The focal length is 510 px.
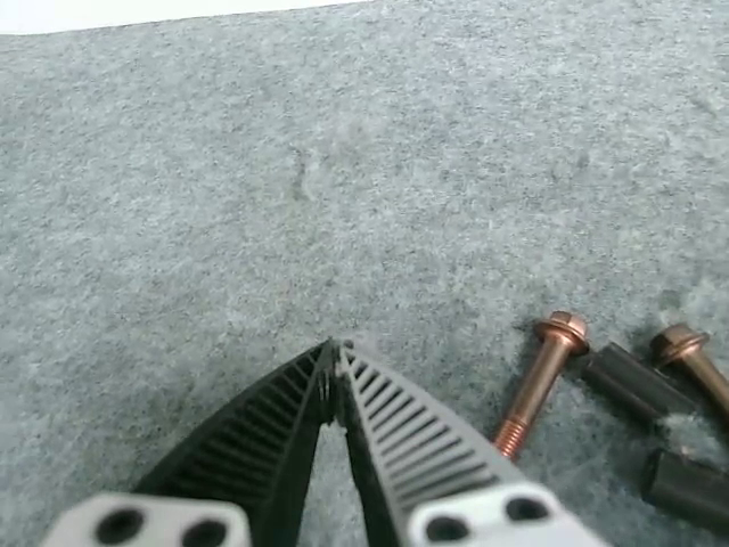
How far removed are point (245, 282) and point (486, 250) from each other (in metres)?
0.112

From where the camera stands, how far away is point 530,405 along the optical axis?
0.581ft

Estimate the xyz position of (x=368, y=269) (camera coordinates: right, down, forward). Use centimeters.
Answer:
(0.2, -0.3, 23.4)

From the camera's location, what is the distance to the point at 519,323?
0.206m

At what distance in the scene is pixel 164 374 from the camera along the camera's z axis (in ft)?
0.704

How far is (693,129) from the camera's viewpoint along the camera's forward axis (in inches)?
10.31

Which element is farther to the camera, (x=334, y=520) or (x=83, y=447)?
(x=83, y=447)

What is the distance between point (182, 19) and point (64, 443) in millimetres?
350

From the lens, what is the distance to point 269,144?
303 millimetres

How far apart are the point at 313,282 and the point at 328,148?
9.6 centimetres

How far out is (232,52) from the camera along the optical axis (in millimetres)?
375

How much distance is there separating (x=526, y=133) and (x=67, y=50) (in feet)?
1.209

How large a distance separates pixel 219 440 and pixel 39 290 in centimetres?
21.1

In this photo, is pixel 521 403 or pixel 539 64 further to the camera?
pixel 539 64

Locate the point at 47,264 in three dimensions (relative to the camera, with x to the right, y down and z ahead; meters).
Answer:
(-0.163, -0.006, 0.265)

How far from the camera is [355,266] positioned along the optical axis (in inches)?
9.29

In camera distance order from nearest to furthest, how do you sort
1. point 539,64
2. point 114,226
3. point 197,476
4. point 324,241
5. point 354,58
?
point 197,476, point 324,241, point 114,226, point 539,64, point 354,58

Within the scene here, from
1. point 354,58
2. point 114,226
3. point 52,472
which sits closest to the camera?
point 52,472

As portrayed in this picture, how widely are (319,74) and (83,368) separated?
229 mm

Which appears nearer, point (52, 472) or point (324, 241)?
point (52, 472)

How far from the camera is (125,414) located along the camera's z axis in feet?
0.674

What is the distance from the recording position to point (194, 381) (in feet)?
0.691

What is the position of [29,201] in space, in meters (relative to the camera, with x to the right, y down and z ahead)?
(-0.195, -0.044, 0.300)
